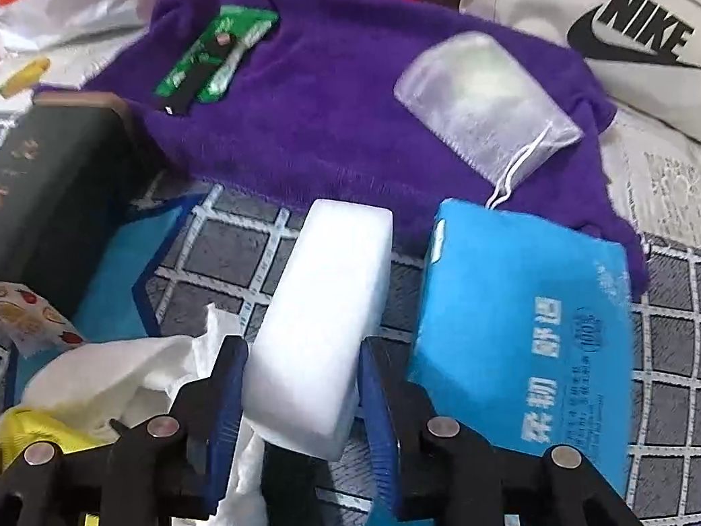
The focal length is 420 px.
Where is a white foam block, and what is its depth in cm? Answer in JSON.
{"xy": [299, 388], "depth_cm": 10.7}
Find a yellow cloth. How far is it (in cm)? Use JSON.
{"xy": [23, 427], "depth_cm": 11.1}
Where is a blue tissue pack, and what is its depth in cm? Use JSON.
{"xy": [520, 351], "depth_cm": 11.8}
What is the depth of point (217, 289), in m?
0.202
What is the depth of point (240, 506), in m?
0.121
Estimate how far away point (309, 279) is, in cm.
12.9
